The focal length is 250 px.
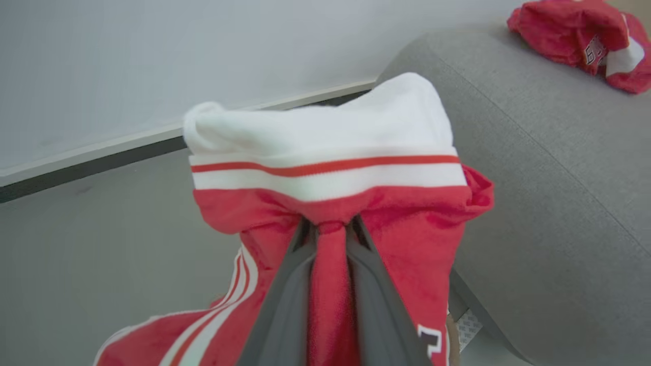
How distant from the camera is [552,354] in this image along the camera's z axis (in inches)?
13.03

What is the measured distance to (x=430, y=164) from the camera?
106 millimetres

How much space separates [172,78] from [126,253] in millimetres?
328

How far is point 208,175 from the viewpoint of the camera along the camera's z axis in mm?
108

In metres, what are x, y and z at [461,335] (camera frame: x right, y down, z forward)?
(0.260, 0.276, 0.467)

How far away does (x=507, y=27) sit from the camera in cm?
38.5

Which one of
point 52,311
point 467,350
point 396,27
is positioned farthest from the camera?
point 396,27

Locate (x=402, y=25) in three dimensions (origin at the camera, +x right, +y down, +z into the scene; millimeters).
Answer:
(197, -431, 629)

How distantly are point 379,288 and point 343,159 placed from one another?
4.6 cm

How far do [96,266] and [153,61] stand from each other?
0.366m

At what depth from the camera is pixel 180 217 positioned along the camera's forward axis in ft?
1.606

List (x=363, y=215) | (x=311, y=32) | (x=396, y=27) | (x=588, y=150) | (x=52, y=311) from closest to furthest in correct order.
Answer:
(x=363, y=215), (x=588, y=150), (x=52, y=311), (x=311, y=32), (x=396, y=27)

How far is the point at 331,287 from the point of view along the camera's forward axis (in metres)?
0.075

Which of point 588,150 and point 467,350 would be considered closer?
point 588,150

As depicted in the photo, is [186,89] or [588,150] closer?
[588,150]

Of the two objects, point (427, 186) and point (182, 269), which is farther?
point (182, 269)

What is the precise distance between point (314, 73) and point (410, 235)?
593mm

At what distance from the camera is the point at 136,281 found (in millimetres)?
415

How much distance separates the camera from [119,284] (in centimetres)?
40.7

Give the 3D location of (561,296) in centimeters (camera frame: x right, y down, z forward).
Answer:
(29.1, 12.9, 29.3)

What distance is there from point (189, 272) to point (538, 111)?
1.916 ft

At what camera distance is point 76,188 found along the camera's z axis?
475 mm

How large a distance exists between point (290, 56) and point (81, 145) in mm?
443
